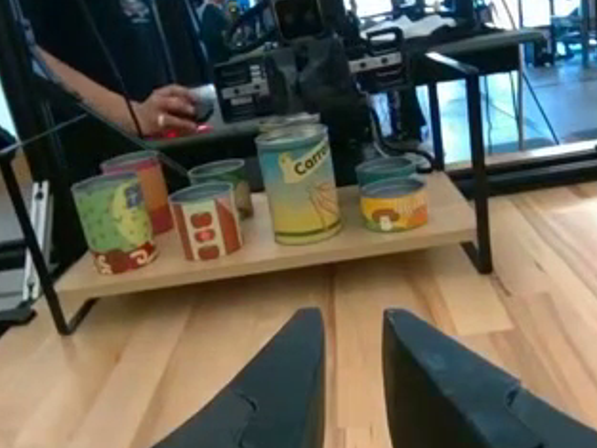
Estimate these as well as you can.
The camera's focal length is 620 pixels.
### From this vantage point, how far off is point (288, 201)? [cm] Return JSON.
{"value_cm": 56.6}

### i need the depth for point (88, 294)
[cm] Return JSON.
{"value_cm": 57.1}

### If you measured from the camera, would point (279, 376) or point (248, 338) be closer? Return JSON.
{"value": "point (279, 376)"}

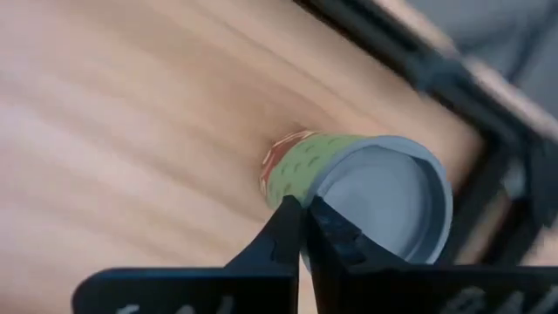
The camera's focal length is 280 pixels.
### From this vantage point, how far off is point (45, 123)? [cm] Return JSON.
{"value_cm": 16.7}

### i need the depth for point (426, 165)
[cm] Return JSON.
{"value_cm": 11.5}

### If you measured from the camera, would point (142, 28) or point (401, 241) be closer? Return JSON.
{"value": "point (401, 241)"}

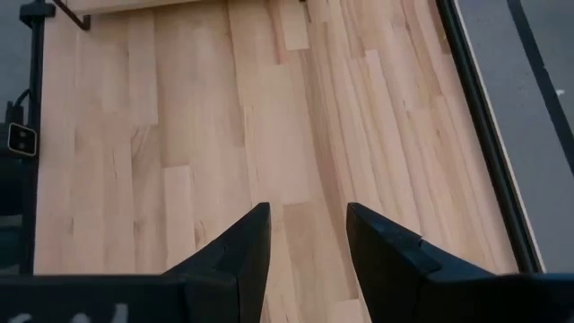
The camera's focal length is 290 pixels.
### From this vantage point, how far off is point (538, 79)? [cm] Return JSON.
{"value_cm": 144.5}

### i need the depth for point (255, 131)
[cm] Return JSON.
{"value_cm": 48.5}

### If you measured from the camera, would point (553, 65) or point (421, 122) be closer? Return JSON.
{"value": "point (421, 122)"}

